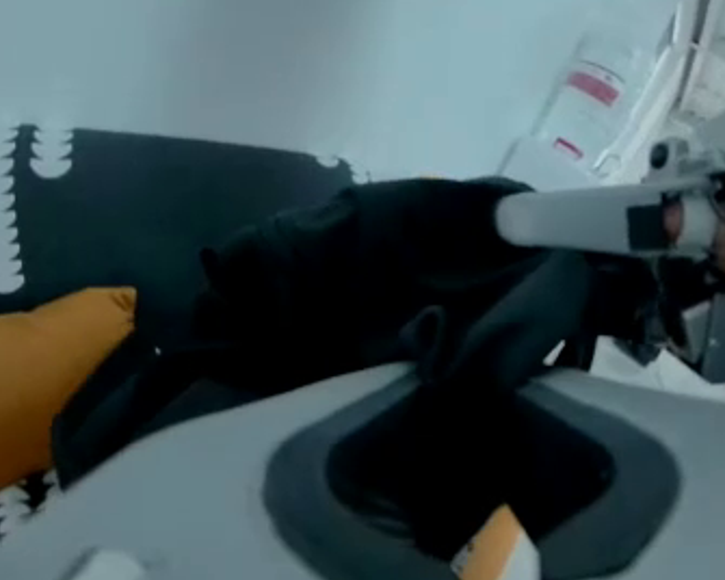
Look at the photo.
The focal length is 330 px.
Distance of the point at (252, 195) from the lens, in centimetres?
roughly 53 centimetres
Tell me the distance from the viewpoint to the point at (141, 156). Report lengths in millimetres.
roughly 415 millimetres
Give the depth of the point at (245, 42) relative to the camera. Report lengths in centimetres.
roughly 39 centimetres
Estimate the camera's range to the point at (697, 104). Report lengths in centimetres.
roughly 305 centimetres
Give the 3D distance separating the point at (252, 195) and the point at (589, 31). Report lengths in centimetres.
roughly 135 centimetres
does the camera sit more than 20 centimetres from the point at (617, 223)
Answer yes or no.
no
